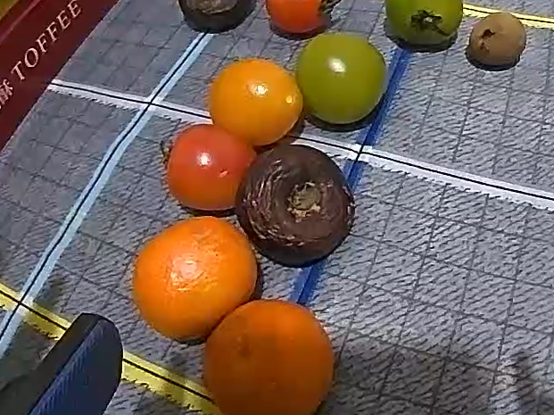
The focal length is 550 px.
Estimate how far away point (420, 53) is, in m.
0.253
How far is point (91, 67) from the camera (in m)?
0.268
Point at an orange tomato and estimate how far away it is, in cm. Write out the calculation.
Pixel: (253, 97)
Edge pixels: (216, 77), (295, 122)
Apparent size = √((295 − 216)² + (122 − 77)²) = 91 px
Actual size ≈ 3.6 cm
Distance from the camera = focal length × actual size ÷ apparent size = 550 × 3.6 ÷ 91 = 21.8 cm
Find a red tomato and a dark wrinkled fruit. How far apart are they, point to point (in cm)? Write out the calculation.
Red tomato: at (209, 161), depth ≈ 18.6 cm
Dark wrinkled fruit: at (293, 202), depth ≈ 17.6 cm
Offset across the image ≈ 3.3 cm
Depth offset = 18.6 − 17.6 = 1.0 cm
Distance = √(offset across the image² + depth offset²) = √(3.3² + 1.0²) = 3.4 cm
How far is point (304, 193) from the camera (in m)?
0.180
